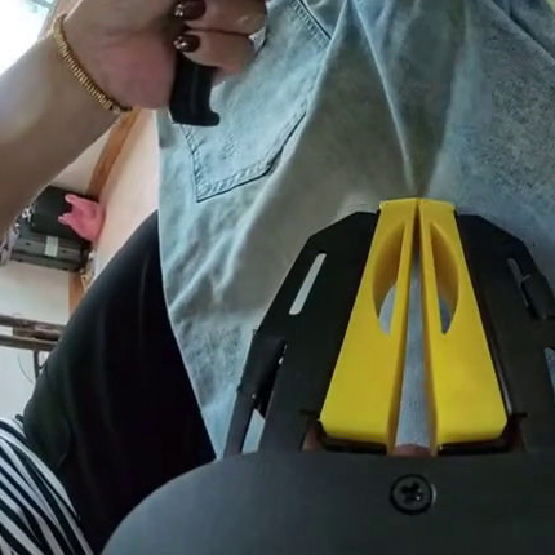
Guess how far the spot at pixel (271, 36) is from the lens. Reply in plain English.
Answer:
The spot at pixel (271, 36) sits about 275 millimeters away.
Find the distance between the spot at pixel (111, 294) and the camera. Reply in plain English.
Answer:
About 365 millimeters.
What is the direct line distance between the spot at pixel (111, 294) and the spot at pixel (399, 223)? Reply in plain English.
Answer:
approx 336 millimeters
